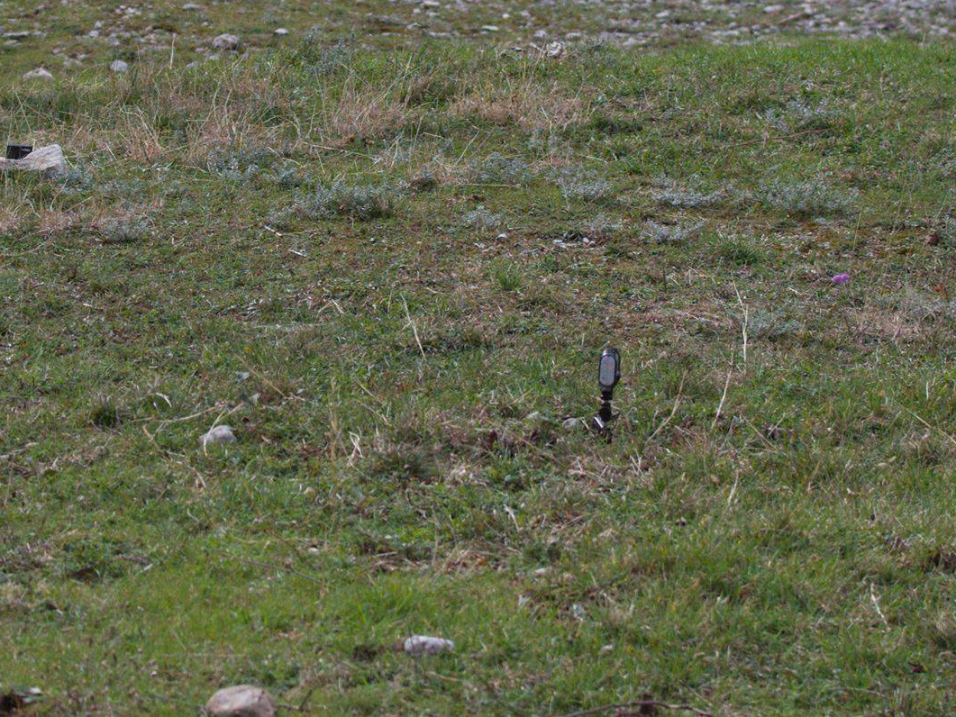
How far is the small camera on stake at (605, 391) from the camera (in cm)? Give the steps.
Endpoints: (612, 347), (600, 434)
True span ≈ 26.6 cm
Apparent span = sqrt((612 - 600)^2 + (434 - 347)^2) = 88 px
Focal length ≈ 3300 px
Depth = focal length * true span / apparent span = 3300 * 26.6 / 88 = 997.5 cm
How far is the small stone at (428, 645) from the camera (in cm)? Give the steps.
Endpoints: (401, 645), (455, 645)
True span ≈ 12.9 cm
Apparent span = 455 - 401 = 54 px
Depth = focal length * true span / apparent span = 3300 * 12.9 / 54 = 788.3 cm
